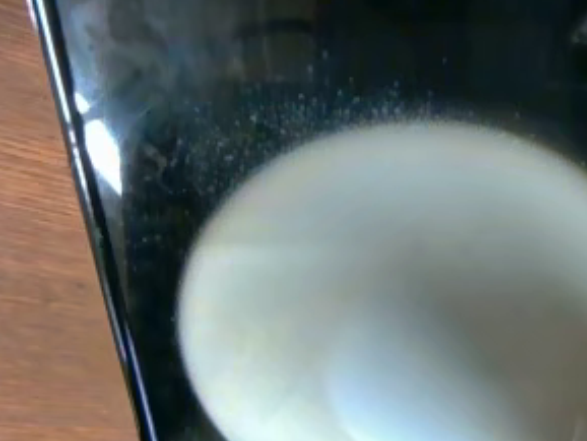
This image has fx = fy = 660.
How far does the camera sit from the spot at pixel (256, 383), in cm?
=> ~7.7 cm
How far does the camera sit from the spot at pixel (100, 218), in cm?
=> ~7.1 cm
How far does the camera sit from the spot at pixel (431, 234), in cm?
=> ~6.4 cm
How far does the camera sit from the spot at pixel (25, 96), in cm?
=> ~22.8 cm
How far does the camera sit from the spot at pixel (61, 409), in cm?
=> ~26.4 cm
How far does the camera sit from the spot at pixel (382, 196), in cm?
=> ~6.4 cm
